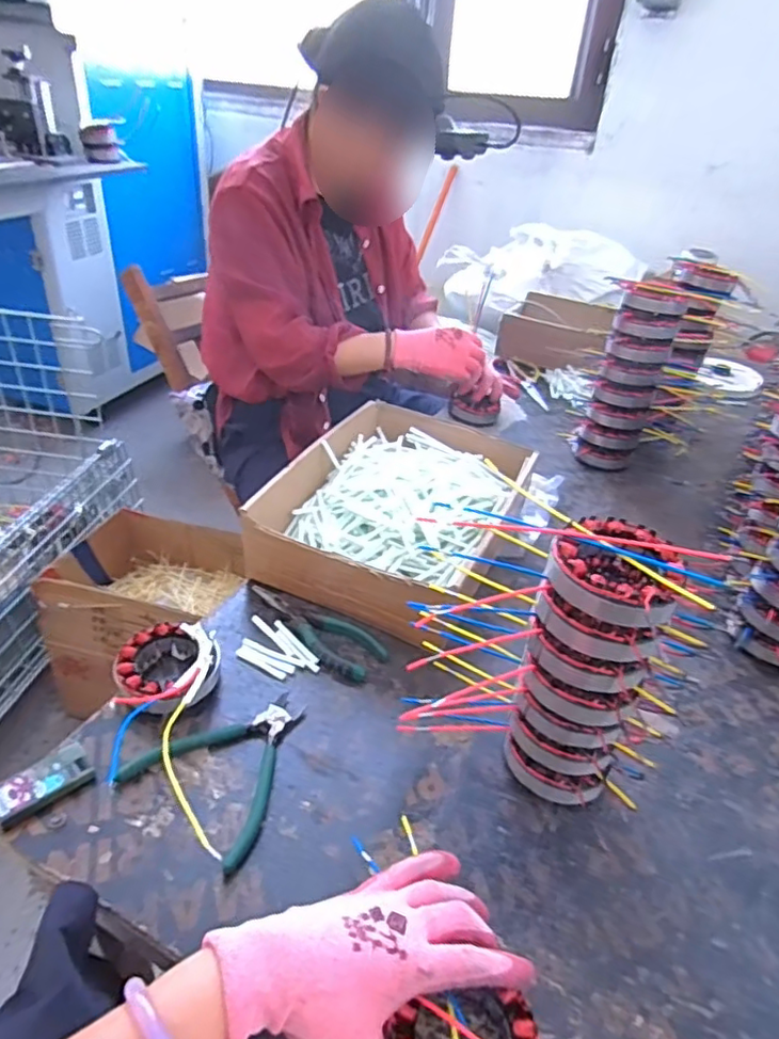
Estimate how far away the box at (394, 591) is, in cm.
76.3
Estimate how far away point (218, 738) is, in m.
0.517
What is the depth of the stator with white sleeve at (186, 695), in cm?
52.1
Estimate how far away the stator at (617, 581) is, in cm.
43.0
